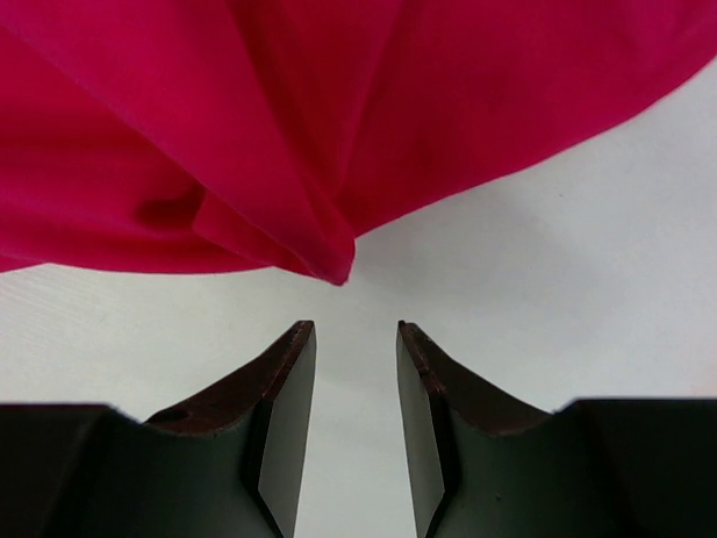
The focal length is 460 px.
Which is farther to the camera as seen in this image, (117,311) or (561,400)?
(561,400)

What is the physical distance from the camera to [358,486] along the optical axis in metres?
0.283

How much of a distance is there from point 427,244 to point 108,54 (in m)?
0.124

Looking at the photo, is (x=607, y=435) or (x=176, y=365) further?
(x=176, y=365)

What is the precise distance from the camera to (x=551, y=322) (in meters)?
0.225

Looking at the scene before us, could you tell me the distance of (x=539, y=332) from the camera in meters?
0.228

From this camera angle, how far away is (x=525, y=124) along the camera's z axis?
158 millimetres

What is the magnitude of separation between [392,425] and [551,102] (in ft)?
0.587

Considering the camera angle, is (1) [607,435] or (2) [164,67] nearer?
(1) [607,435]

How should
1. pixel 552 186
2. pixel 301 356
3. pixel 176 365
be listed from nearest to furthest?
pixel 301 356
pixel 552 186
pixel 176 365

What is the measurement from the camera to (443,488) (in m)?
0.073

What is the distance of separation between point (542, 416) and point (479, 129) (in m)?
0.111

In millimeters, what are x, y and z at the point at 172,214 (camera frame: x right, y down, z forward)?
(-61, -18, 150)

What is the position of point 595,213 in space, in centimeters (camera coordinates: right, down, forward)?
(9.9, -2.3, 19.0)

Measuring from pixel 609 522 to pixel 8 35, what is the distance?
0.162 m

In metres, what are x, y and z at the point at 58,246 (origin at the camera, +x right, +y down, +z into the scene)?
(-0.098, -0.007, 0.148)

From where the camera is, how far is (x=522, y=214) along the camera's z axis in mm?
184

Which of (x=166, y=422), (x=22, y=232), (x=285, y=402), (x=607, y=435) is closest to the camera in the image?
(x=607, y=435)

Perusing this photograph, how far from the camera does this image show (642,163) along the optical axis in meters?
0.179

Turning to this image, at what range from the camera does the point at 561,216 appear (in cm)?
18.8

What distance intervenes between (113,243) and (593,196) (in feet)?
0.594

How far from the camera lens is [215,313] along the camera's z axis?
188 mm

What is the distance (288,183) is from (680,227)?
17.6 centimetres
